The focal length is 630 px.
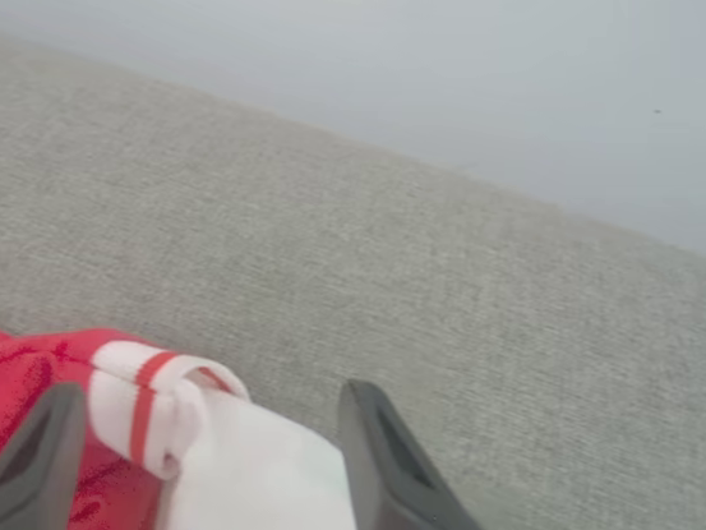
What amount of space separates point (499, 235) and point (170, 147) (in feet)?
0.442

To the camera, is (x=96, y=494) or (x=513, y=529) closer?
(x=96, y=494)

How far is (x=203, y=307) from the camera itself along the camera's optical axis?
208 millimetres

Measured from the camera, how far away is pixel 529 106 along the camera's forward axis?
1.356ft

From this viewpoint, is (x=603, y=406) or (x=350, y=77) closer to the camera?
(x=603, y=406)

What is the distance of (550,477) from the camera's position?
0.208 m

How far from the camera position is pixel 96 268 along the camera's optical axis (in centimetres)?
20.6

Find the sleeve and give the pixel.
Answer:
(248,524)

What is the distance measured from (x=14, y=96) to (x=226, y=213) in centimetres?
11.1

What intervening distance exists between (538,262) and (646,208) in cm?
23.2

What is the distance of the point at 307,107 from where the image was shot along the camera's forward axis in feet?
1.428

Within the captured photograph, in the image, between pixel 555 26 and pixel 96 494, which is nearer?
pixel 96 494

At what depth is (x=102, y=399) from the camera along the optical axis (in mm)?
126

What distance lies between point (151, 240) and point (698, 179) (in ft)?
1.153

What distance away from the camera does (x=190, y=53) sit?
41.0cm

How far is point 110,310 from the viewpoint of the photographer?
0.648ft

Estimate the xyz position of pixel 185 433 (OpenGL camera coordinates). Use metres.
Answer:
(-0.033, -0.034, -0.121)

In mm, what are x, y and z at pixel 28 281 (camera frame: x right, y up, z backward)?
(-108, -5, -196)
